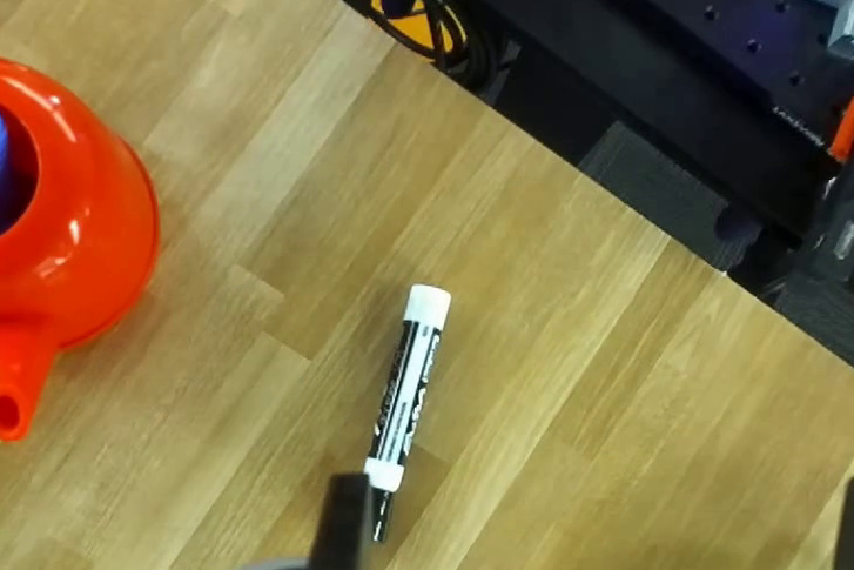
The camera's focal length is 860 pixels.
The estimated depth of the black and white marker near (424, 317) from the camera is 38.3 centimetres.
